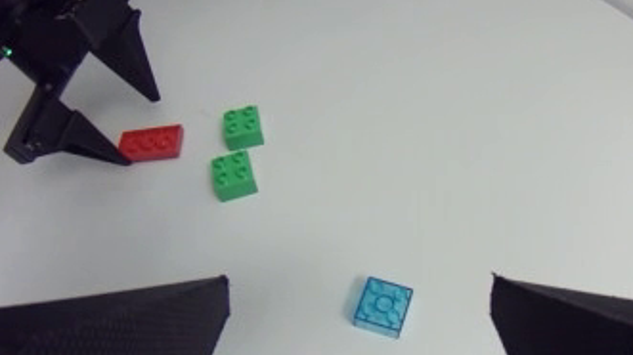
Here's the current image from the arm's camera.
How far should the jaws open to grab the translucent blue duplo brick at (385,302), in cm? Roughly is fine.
3 cm
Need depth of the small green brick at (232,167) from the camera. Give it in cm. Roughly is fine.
33 cm
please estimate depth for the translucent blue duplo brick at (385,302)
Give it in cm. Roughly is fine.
27 cm
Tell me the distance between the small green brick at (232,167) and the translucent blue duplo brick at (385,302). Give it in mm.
160 mm
